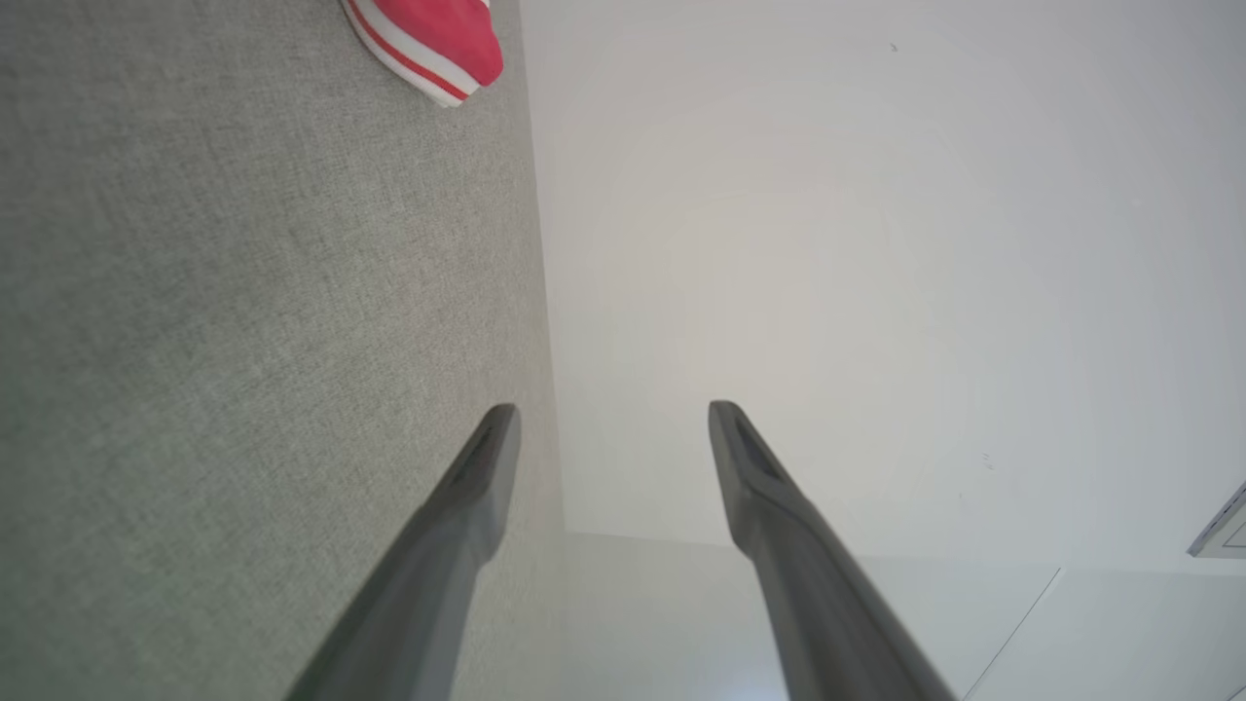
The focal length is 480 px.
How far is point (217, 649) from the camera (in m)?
0.126
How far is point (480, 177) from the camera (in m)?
0.257
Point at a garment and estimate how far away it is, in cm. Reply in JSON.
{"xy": [429, 43], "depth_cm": 16.1}
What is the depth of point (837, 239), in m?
0.511
